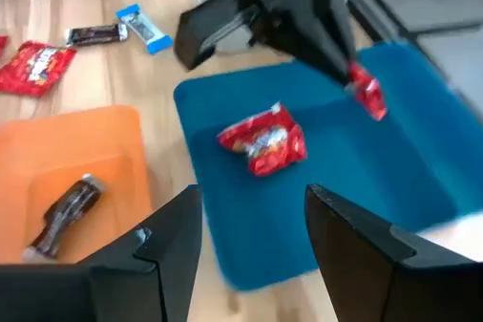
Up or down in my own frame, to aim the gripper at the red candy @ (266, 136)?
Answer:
Move the gripper down.
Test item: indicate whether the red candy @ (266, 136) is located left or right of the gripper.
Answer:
Going by the photo, right.
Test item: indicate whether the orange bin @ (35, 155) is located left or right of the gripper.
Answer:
Going by the photo, left.
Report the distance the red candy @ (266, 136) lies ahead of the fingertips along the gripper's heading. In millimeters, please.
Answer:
Estimated 200 mm.
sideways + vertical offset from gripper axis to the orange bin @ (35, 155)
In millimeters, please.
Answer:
Go 191 mm left and 49 mm down.
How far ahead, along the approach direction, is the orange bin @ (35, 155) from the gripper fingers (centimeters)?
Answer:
I'd say 16.6 cm.
